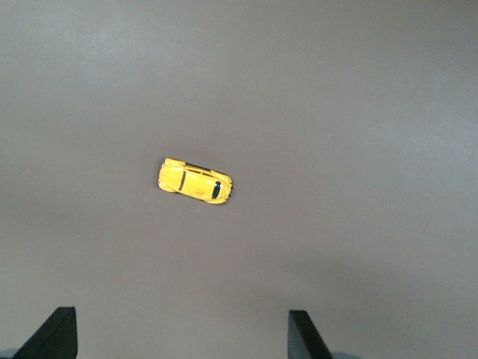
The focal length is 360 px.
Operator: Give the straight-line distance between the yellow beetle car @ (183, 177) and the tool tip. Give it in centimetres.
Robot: 35.9 centimeters
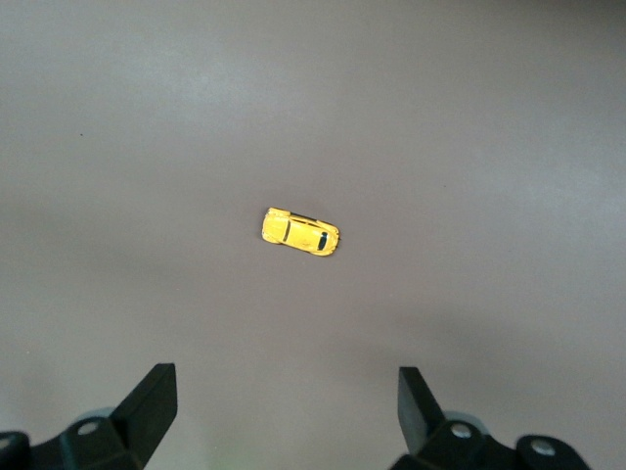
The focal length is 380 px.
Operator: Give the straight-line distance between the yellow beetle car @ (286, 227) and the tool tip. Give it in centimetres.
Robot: 36.2 centimeters
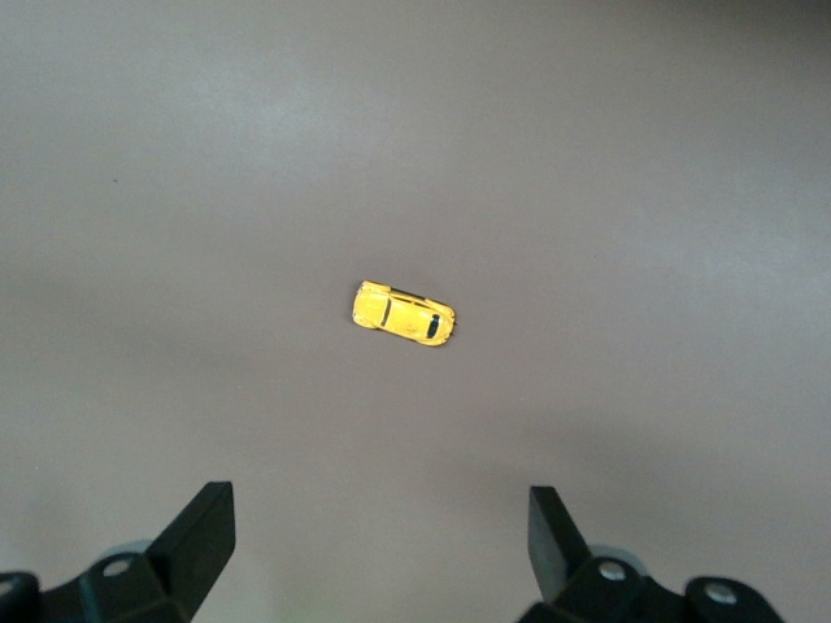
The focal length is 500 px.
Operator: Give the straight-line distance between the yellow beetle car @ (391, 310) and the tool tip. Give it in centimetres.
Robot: 36.0 centimeters
